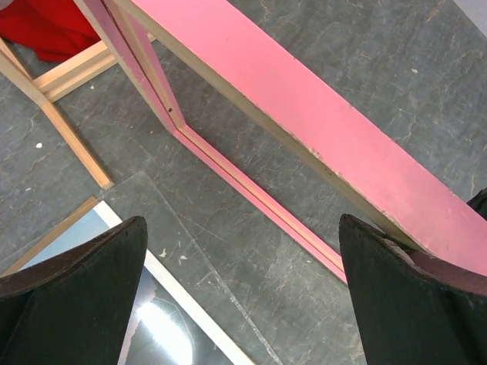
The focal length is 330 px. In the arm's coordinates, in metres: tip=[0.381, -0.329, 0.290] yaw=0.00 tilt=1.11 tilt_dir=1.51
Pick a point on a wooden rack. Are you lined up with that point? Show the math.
Wooden rack: at (68, 126)
Going straight down, the gripper lands at: (216, 244)
Offset right in the image: about -0.181 m
Offset up in the image: about 0.137 m
Image right, in the arm's axes = (cos(yaw), sin(yaw)) = (cos(0.00), sin(0.00)) = (1.000, 0.000)
Image up, in the arm's axes = (-sin(yaw), cos(yaw)) = (0.000, 1.000)
Move = offset right * image right + offset up * image up = -0.181 * (1.000, 0.000) + 0.137 * (0.000, 1.000) = (-0.181, 0.137) m
New position = tip + move = (0.381, -0.329) + (-0.181, 0.137) = (0.200, -0.192) m
Distance to move = sqrt((-0.181)^2 + 0.137^2) = 0.227 m
Lined up (within 0.02 m)? 0.227 >= 0.02, so no
